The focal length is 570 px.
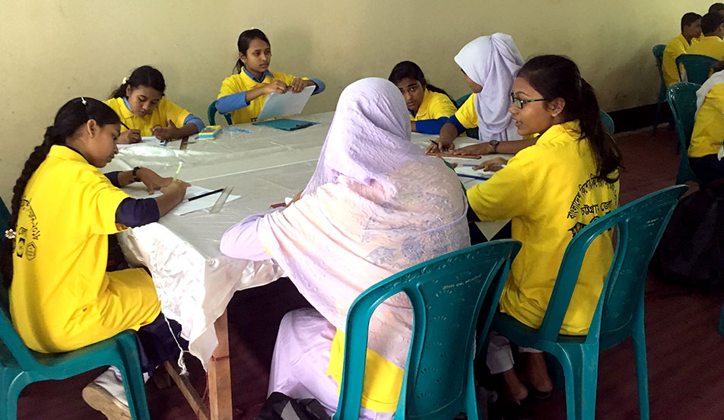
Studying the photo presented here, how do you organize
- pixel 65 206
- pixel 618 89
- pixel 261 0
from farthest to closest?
pixel 618 89 → pixel 261 0 → pixel 65 206

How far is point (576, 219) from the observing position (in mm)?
1507

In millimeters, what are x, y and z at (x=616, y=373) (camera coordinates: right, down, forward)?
(912, 587, 2032)

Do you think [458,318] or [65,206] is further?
[65,206]

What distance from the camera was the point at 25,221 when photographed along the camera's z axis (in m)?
1.45

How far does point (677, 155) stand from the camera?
4.82m

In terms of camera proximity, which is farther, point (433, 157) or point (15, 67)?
point (15, 67)

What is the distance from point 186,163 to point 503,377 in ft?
4.37

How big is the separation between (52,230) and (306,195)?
676 mm

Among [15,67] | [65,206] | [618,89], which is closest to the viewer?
[65,206]

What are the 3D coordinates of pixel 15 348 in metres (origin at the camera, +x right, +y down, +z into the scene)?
(-0.79, 0.32, 1.31)

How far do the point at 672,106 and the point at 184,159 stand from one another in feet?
7.26

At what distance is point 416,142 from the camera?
8.24ft

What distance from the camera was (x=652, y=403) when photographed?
1.88 meters

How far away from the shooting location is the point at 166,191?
1.64m

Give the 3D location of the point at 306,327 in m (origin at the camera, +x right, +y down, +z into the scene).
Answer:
(-0.14, 0.29, 1.40)

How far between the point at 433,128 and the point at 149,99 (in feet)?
4.25

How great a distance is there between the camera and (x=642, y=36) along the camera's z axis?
5.73 metres

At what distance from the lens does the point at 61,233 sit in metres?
1.42

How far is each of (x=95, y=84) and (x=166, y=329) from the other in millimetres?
1995

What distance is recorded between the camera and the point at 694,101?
2.80 meters

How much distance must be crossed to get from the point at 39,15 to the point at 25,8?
0.07 metres
